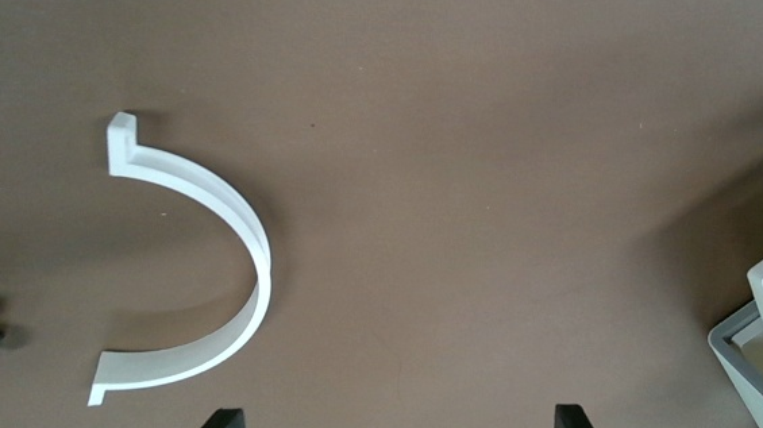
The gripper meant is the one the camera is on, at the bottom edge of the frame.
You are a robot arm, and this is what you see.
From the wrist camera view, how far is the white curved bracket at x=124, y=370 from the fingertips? 25.1 centimetres.
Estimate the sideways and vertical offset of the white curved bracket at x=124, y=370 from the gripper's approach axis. Left 18.7 centimetres, down 4.7 centimetres.
